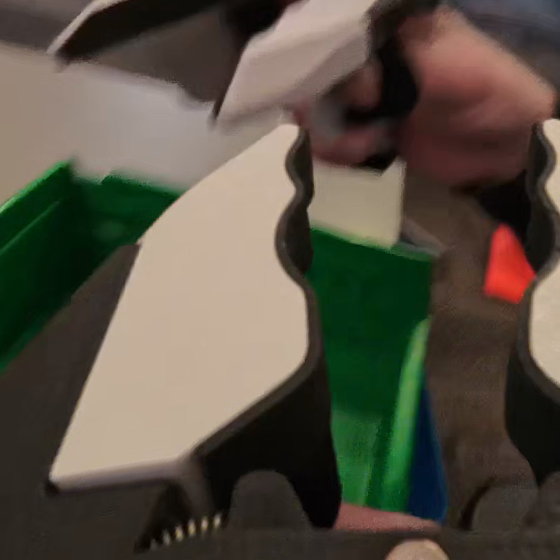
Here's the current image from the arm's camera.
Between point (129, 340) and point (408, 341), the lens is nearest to point (129, 340).
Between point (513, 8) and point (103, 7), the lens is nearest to point (103, 7).
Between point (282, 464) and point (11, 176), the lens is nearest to point (282, 464).
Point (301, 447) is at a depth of 8.1 centimeters.
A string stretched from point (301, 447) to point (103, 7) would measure 18.7 centimeters.
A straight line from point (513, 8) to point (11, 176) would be 395.8 centimeters long.
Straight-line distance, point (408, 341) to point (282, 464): 35.8 centimeters.
